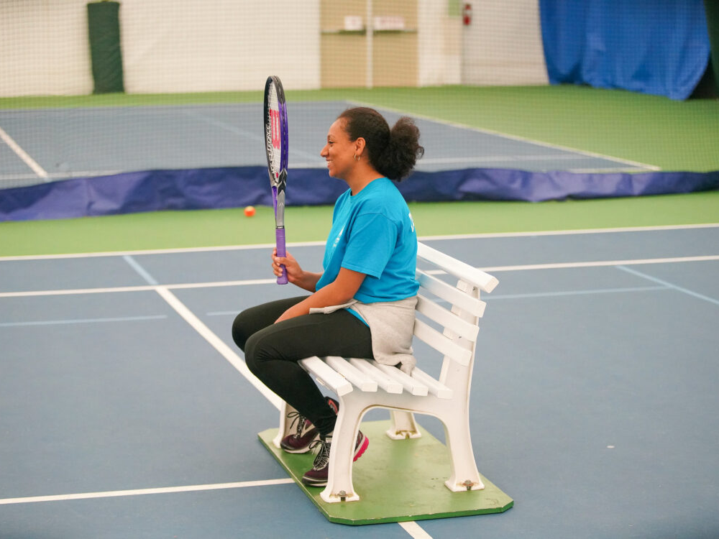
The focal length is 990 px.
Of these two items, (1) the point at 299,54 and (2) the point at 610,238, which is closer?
(2) the point at 610,238

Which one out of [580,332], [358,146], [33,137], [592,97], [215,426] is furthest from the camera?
[592,97]

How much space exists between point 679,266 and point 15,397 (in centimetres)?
511

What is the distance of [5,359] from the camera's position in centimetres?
565

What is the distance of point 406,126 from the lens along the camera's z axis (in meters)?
4.04

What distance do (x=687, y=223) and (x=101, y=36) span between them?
16.0 meters

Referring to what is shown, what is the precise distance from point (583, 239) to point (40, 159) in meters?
7.93

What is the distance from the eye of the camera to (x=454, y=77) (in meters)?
24.3

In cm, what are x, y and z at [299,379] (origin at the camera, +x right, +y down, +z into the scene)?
(-24, 43, 391)

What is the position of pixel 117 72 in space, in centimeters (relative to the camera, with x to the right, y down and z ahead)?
(-548, -447, 2245)

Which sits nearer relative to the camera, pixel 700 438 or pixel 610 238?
pixel 700 438

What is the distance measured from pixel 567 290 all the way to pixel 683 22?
15326 millimetres

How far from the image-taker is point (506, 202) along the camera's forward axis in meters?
10.7

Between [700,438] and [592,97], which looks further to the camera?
[592,97]

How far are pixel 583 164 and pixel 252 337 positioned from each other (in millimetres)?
9445

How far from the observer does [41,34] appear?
21780 millimetres

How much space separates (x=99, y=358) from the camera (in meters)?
5.67

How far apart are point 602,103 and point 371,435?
55.4 feet

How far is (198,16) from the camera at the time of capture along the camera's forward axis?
2255 centimetres

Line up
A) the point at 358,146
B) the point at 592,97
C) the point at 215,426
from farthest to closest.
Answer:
the point at 592,97 > the point at 215,426 > the point at 358,146

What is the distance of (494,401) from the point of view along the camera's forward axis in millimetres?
5102

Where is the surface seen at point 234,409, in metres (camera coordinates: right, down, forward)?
(-0.62, 0.70, 4.97)

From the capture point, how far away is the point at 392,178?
4.15 meters
